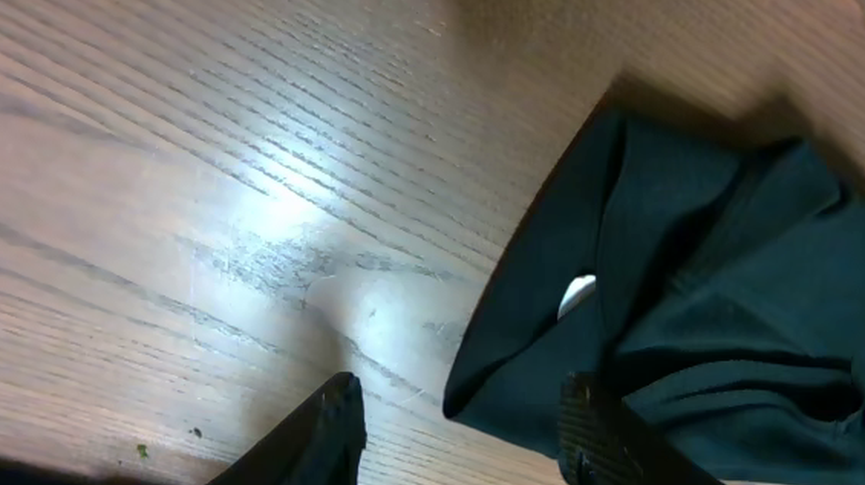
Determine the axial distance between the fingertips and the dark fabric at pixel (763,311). ~4.8 in
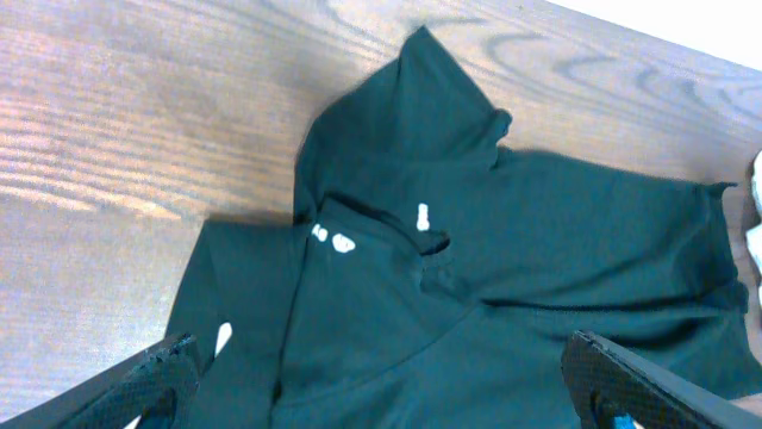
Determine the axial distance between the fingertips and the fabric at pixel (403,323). ~7.7 in
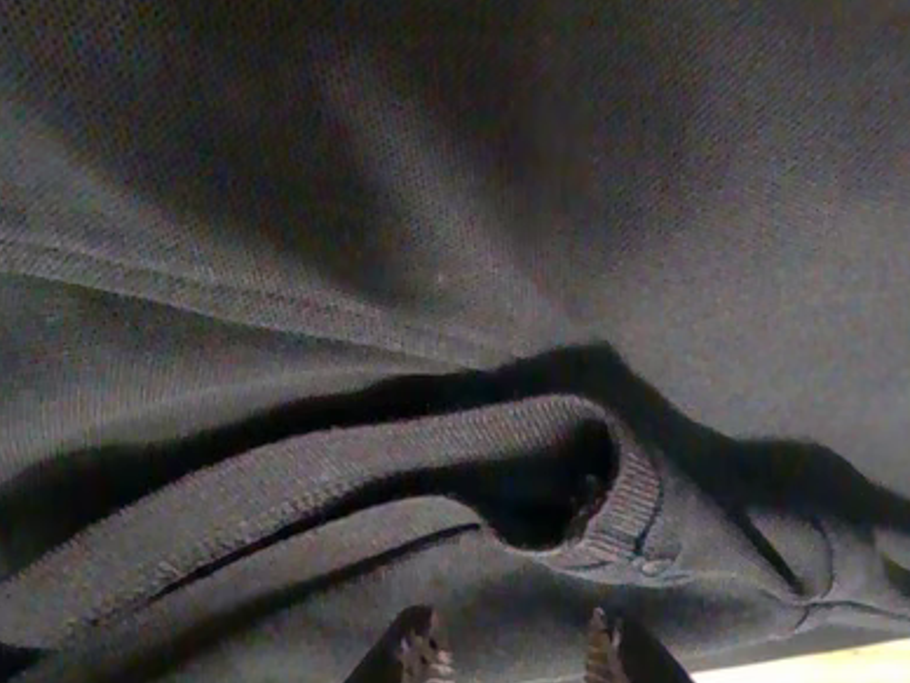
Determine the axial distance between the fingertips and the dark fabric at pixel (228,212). ~1.5 in
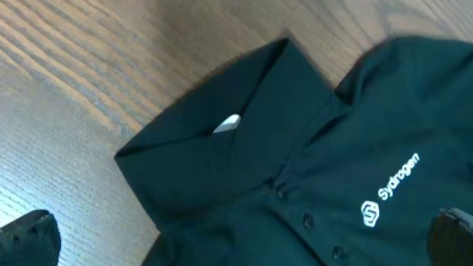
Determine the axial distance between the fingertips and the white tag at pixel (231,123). ~9.1 in
